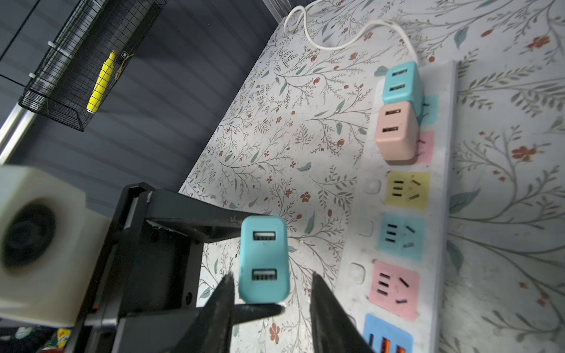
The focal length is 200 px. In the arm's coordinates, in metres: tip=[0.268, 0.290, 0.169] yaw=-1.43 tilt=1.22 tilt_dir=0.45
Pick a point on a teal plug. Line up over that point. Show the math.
Teal plug: pixel (263, 250)
Going straight down, the gripper lands at: (273, 285)
Offset right in the picture ~ -0.002 m
Offset up in the picture ~ 0.015 m
Picture right, in the arm's axes = (cos(yaw), sin(yaw)) = (cos(-1.43), sin(-1.43)) = (0.140, -0.990)
Picture up, in the arm's axes = (-sin(yaw), cos(yaw)) = (0.990, 0.140)
Move = offset right * picture right + offset up * picture up = -0.002 * (0.140, -0.990) + 0.015 * (0.990, 0.140) = (0.015, 0.004) m
New position = tip + move = (0.268, 0.290) + (0.015, 0.004) = (0.283, 0.294) m
Length of the move = sqrt(0.015**2 + 0.004**2) = 0.016 m
Lined up already (within 0.02 m)? 0.016 < 0.02, so yes
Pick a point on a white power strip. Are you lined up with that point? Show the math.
White power strip: pixel (395, 233)
Going straight down, the gripper lands at: (273, 285)
Offset right in the picture ~ 0.044 m
Offset up in the picture ~ 0.049 m
Picture right, in the arm's axes = (cos(yaw), sin(yaw)) = (cos(-1.43), sin(-1.43)) = (0.140, -0.990)
Picture up, in the arm's axes = (-sin(yaw), cos(yaw)) = (0.990, 0.140)
Move = offset right * picture right + offset up * picture up = 0.044 * (0.140, -0.990) + 0.049 * (0.990, 0.140) = (0.055, -0.037) m
New position = tip + move = (0.268, 0.290) + (0.055, -0.037) = (0.323, 0.253) m
Length of the move = sqrt(0.055**2 + (-0.037)**2) = 0.066 m
Lined up (within 0.02 m)? 0.066 >= 0.02, so no
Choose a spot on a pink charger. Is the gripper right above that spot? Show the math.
Pink charger: pixel (397, 123)
Going straight down, the gripper lands at: (273, 285)
Offset right in the picture ~ 0.081 m
Offset up in the picture ~ 0.119 m
Picture right, in the arm's axes = (cos(yaw), sin(yaw)) = (cos(-1.43), sin(-1.43)) = (0.140, -0.990)
Picture up, in the arm's axes = (-sin(yaw), cos(yaw)) = (0.990, 0.140)
Move = offset right * picture right + offset up * picture up = 0.081 * (0.140, -0.990) + 0.119 * (0.990, 0.140) = (0.129, -0.064) m
New position = tip + move = (0.268, 0.290) + (0.129, -0.064) = (0.397, 0.226) m
Length of the move = sqrt(0.129**2 + (-0.064)**2) = 0.144 m
Lined up (within 0.02 m)? 0.144 >= 0.02, so no
